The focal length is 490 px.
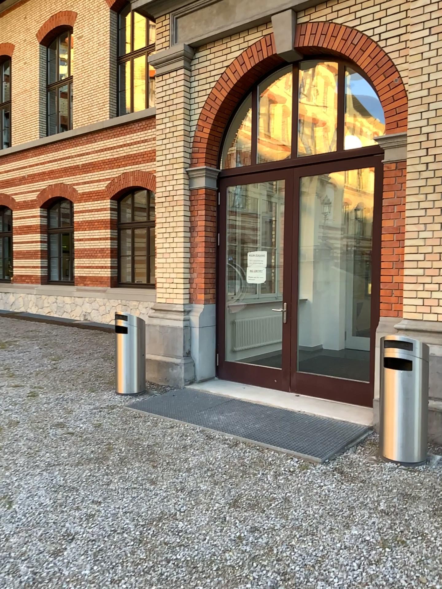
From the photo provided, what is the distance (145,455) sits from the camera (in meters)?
4.05

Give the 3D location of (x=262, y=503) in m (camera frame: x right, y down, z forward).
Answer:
(0.29, 1.46, 3.29)

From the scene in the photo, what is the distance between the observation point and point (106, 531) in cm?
295

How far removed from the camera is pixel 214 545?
9.28 feet

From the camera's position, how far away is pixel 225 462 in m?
3.93

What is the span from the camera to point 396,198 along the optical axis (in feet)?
15.8

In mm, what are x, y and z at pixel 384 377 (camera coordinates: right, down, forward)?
(1346, 731, 3996)

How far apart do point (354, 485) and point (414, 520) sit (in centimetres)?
53

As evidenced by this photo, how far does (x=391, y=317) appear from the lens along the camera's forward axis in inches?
190

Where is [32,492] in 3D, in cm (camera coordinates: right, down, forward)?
(-131, 143, 341)

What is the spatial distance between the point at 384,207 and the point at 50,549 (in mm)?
4089

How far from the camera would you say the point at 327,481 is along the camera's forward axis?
3607 mm

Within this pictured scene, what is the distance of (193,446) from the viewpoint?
4246 millimetres

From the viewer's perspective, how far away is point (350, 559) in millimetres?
2691
